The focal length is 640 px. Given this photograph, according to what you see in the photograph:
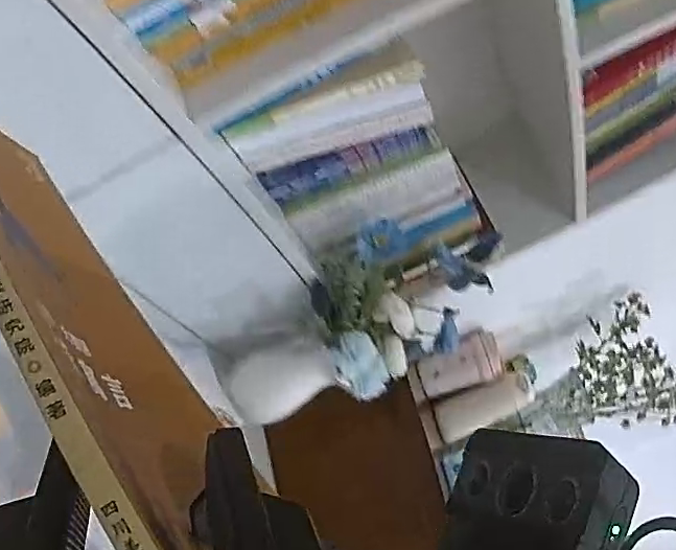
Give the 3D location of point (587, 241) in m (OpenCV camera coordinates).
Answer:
(0.411, -0.054, 0.992)

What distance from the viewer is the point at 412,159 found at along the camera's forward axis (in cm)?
78.0

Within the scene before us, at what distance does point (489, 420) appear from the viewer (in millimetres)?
1108

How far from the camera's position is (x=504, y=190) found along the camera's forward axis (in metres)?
0.99

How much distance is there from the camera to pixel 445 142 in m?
1.02

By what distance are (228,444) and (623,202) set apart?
0.94 metres

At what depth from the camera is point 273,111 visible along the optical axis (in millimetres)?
646

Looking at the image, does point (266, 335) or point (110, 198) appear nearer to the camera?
point (110, 198)

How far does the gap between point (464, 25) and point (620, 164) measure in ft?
1.05

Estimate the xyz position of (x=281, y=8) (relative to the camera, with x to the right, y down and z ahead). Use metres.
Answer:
(-0.041, -0.243, 0.557)

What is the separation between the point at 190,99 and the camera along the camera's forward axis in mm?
578

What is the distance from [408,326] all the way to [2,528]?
77.2 centimetres

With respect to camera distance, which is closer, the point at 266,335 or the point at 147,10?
the point at 147,10

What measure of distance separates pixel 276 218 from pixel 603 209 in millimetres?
512

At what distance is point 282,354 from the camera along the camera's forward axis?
865 millimetres

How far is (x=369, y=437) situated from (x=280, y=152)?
43.8 cm

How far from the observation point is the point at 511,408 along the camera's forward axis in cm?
110.1

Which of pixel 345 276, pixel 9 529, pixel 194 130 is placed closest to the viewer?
pixel 9 529

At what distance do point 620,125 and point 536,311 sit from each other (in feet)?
1.36

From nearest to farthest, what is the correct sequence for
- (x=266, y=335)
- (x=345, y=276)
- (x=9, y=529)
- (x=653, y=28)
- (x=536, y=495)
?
(x=9, y=529), (x=536, y=495), (x=653, y=28), (x=345, y=276), (x=266, y=335)

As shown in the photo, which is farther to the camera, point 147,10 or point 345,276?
point 345,276

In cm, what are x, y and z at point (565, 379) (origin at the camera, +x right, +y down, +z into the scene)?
(45.2, 19.2, 118.9)

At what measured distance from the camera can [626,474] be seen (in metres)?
0.21
